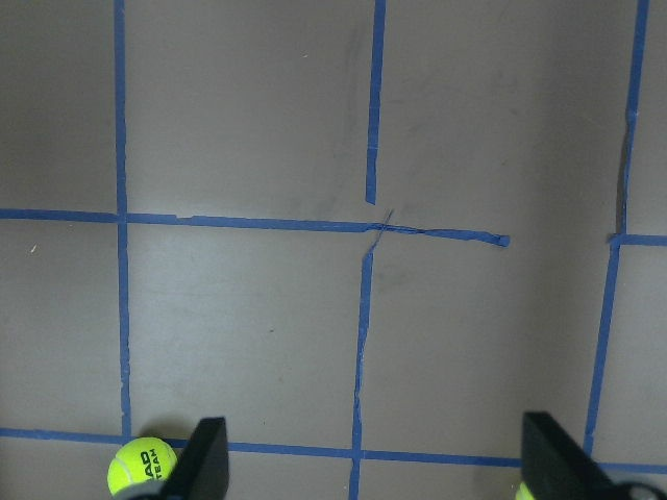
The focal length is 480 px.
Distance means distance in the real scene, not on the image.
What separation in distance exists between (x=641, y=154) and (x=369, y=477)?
1.373 feet

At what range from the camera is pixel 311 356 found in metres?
0.493

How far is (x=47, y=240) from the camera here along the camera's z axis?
485 millimetres

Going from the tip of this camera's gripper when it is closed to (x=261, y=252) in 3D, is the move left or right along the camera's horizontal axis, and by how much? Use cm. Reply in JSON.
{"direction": "left", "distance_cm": 8.5}

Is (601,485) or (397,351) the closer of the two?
(601,485)

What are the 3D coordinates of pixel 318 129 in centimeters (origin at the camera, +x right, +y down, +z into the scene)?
(-1.6, -11.6, 46.1)

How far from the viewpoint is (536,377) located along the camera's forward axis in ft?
1.599

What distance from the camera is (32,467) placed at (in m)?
0.522

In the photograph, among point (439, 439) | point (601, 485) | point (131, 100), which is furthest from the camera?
point (439, 439)

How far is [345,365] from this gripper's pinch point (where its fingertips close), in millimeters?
337

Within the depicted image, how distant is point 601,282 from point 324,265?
272 mm

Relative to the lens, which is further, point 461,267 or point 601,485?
point 461,267

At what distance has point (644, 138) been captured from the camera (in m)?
0.451

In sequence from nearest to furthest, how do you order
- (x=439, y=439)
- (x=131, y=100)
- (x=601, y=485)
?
1. (x=601, y=485)
2. (x=131, y=100)
3. (x=439, y=439)

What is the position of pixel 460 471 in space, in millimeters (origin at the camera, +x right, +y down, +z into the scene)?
(131, 229, 505)

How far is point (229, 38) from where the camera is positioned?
45.2 cm

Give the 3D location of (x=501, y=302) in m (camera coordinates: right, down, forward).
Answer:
(0.165, 0.050, 0.478)

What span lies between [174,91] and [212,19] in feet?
0.246

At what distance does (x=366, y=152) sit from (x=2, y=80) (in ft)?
1.175

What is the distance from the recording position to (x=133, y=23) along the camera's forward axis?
0.453 meters

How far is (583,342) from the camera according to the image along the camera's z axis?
0.481 metres

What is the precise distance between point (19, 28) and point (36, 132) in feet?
0.321

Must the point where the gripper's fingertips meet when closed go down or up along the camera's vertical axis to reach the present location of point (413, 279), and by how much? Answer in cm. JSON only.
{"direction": "up", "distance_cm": 3.0}

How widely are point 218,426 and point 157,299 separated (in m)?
0.379

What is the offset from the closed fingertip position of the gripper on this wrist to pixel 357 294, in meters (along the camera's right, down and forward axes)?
(0.011, -0.015, 0.321)

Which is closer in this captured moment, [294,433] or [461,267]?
[461,267]

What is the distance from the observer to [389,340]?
487mm
